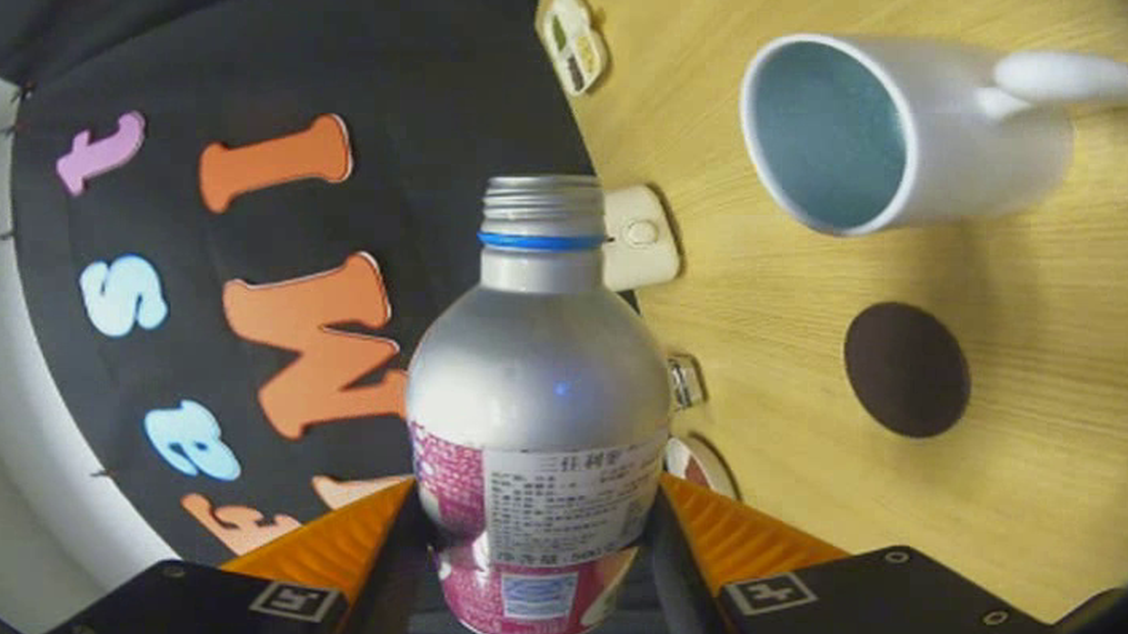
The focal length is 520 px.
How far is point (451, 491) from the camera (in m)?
0.110
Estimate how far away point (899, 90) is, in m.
0.097
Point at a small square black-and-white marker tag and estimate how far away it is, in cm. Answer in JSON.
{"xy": [770, 591], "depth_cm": 7.0}
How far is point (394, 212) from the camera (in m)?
0.776
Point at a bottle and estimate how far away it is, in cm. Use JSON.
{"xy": [539, 408], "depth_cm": 9.9}
